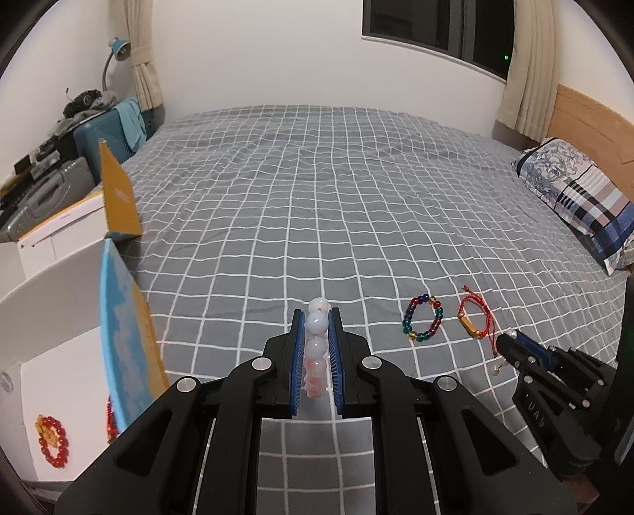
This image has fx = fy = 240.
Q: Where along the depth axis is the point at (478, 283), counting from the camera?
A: 32.1 cm
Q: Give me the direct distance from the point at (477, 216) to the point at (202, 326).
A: 60.2 cm
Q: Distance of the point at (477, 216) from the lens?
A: 48.9 cm
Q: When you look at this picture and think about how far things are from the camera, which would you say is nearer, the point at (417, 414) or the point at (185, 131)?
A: the point at (417, 414)
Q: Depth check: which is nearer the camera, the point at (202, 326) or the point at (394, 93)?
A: the point at (202, 326)
